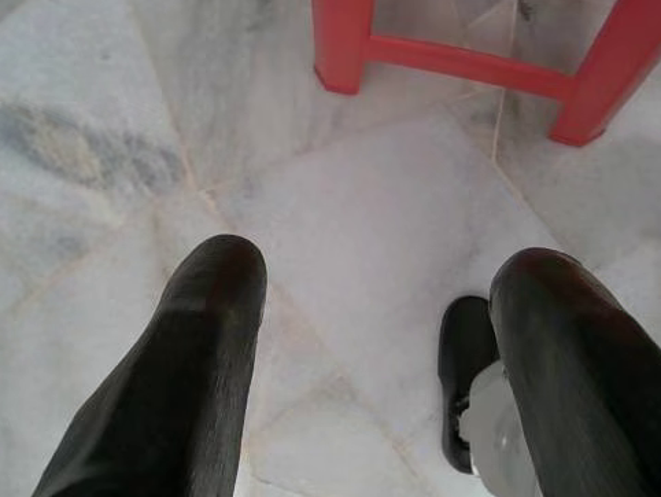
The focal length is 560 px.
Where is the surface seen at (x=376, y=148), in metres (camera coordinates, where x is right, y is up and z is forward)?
(0.054, 0.119, 0.665)

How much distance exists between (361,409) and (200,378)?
61.1 centimetres

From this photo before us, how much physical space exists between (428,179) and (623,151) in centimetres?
22.9

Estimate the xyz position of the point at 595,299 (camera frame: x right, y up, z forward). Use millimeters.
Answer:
(39, -8, 81)

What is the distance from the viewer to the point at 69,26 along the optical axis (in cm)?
72.3

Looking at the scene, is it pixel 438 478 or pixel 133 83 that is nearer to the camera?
pixel 438 478

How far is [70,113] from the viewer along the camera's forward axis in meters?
0.71

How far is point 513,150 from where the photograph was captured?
65.0 centimetres

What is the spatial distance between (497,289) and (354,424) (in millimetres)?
578

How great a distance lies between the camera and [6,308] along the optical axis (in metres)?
0.71

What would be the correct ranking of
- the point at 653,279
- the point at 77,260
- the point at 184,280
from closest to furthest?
1. the point at 184,280
2. the point at 653,279
3. the point at 77,260

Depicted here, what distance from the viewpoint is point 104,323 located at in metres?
0.69

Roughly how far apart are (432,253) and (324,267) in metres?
0.13

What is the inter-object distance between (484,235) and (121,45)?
513mm

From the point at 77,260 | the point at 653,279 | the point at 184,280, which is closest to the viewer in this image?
the point at 184,280

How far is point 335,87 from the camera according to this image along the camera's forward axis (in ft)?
2.16

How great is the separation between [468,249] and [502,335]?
0.56 meters

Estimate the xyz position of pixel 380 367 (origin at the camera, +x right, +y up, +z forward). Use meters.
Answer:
(0.058, -0.139, 0.649)

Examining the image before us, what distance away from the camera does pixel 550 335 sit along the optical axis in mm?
81

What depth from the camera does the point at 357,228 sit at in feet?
2.17

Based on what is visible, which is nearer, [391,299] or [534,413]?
[534,413]

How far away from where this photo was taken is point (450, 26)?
2.186ft

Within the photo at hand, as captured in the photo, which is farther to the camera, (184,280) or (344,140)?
(344,140)
